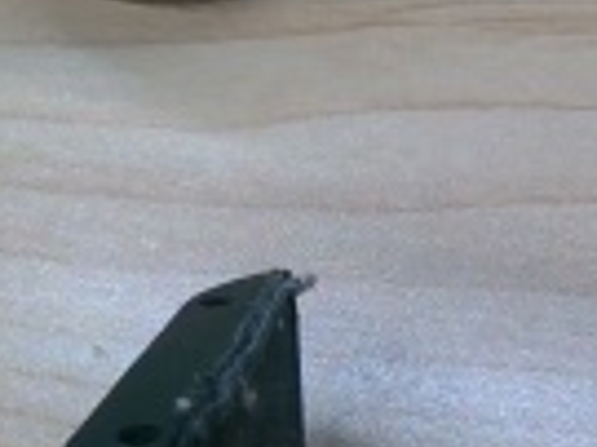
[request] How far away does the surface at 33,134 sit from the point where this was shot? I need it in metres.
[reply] I'd say 0.140 metres.
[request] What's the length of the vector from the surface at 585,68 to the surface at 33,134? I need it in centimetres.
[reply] ~7.6 centimetres
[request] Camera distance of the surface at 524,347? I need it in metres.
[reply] 0.110 metres.
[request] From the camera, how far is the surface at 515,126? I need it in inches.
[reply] About 5.1 inches from the camera.
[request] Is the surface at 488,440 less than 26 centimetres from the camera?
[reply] Yep
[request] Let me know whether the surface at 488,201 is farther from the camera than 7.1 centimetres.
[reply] Yep
